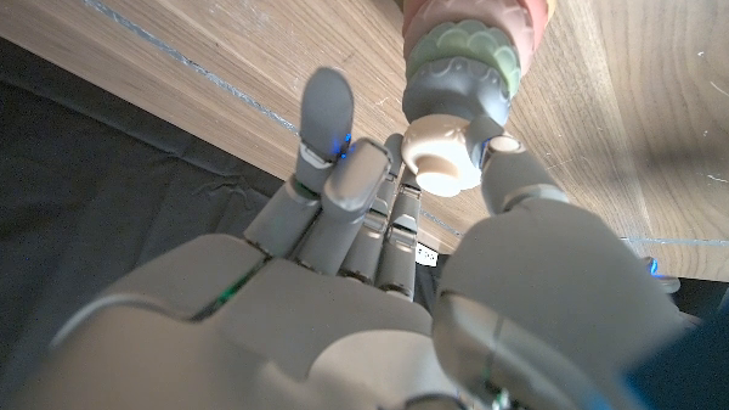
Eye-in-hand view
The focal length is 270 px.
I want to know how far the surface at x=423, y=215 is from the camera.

Estimated at 61.5 cm.

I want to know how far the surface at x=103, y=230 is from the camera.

Estimated at 46.7 cm.

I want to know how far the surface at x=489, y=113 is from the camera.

Estimated at 13.3 cm.

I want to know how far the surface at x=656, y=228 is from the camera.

Estimated at 36.7 cm.

